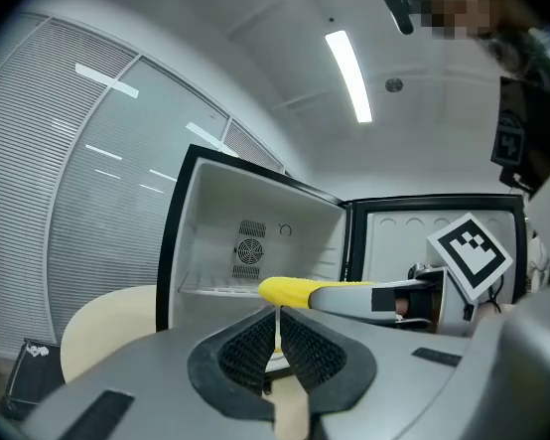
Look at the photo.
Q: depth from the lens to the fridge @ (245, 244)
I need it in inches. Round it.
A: 18
